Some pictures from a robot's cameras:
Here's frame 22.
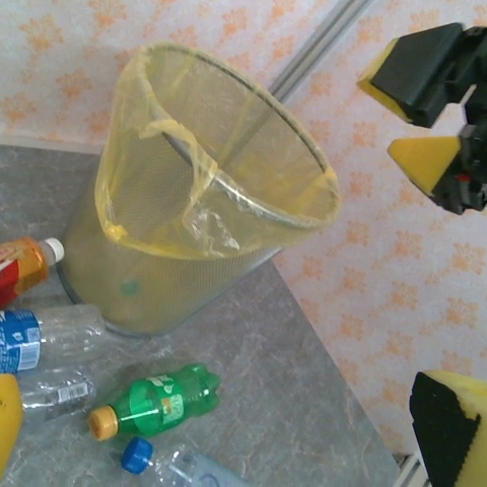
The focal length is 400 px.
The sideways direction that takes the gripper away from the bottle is right.
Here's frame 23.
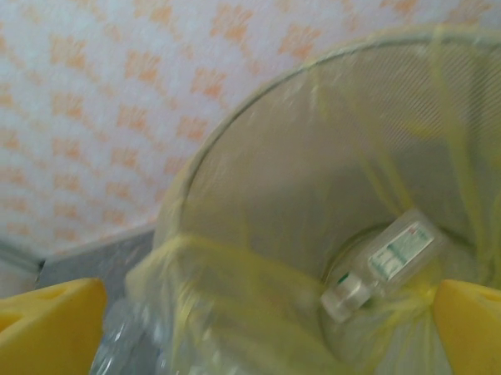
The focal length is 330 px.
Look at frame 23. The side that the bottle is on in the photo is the right.
